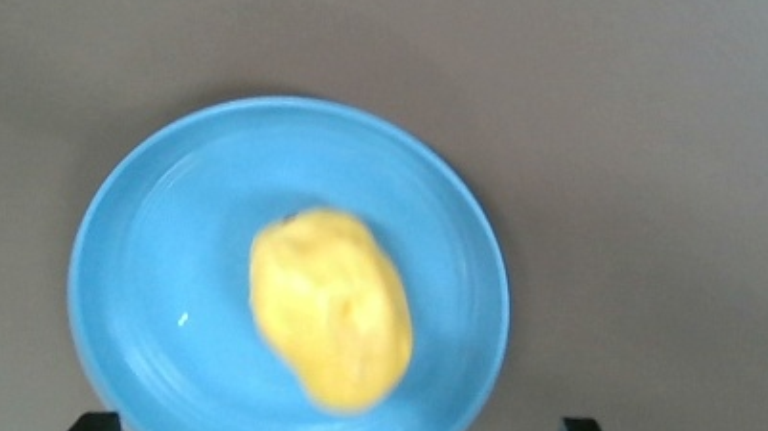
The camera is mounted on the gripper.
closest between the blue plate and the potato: the potato
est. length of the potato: 8.7 cm
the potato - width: 6.0 cm
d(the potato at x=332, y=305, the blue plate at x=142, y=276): 10.7 cm
